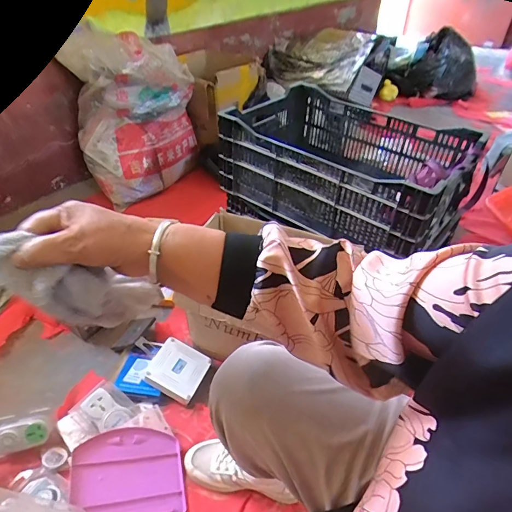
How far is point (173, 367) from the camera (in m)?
0.916
